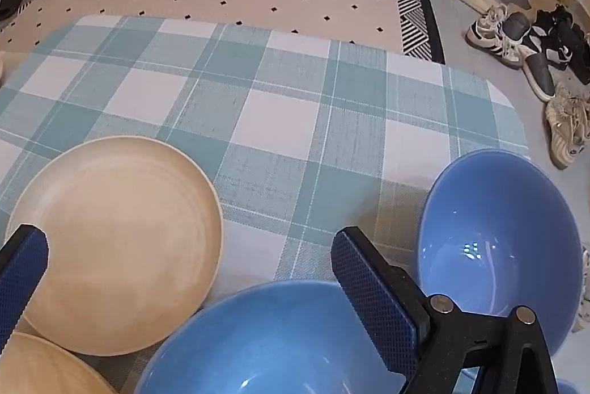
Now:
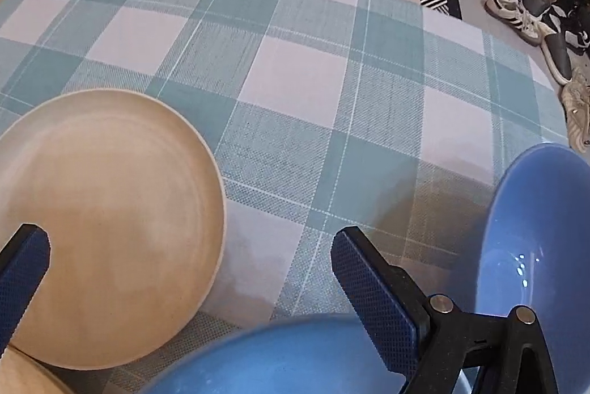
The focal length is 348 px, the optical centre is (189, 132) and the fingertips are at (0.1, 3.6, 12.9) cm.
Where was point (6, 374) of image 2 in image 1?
[39, 367]
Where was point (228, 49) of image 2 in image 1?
[221, 102]
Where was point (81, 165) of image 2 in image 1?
[104, 197]
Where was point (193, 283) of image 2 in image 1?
[195, 286]
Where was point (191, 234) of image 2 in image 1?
[193, 248]
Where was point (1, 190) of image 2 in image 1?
[35, 221]
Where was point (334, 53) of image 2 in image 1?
[308, 99]
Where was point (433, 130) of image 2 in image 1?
[394, 154]
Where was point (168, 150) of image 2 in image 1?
[175, 183]
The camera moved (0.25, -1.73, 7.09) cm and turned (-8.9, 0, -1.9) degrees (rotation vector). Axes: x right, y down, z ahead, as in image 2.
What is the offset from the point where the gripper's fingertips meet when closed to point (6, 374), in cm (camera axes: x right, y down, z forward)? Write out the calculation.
In image 1: (39, 367)
Lens distortion: too large to triangulate
Depth by eye ≈ 18.1 cm
Right of the camera ≈ -13.3 cm
Down from the camera ≈ 17.6 cm
Offset = (right, down, depth) − fingertips = (-13.3, 17.6, 18.1) − (0.1, 3.6, 12.9) = (-13.4, 14.0, 5.2) cm
If I closed now, would that point be between the fingertips? no
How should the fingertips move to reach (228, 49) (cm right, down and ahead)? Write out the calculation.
In image 1: (221, 102)
Lens distortion: small
With the camera's turn undone = (221, 102) rotated by (8.9, 0, 1.9) degrees = (224, 47)
Disparity in x = 224 − 228 = -4 px, too small to triangulate
Depth by eye ≈ 31.8 cm
Right of the camera ≈ 3.7 cm
Down from the camera ≈ -7.7 cm
Offset = (right, down, depth) − fingertips = (3.7, -7.7, 31.8) − (0.1, 3.6, 12.9) = (3.6, -11.3, 18.9) cm
If I closed now, would that point be between the fingertips? no
